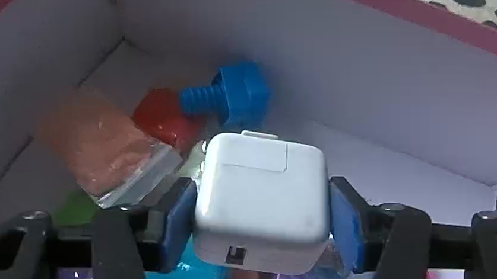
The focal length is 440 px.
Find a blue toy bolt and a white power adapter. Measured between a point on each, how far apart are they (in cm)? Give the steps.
Blue toy bolt: at (238, 95), depth ≈ 24.3 cm
White power adapter: at (262, 212), depth ≈ 11.5 cm
Offset across the image ≈ 3.1 cm
Depth offset = 24.3 - 11.5 = 12.8 cm
Total distance = √(offset across the image² + depth offset²) = √(3.1² + 12.8²) = 13.2 cm
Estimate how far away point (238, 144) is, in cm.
12.9
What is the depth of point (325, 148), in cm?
26.4
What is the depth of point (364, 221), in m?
0.092
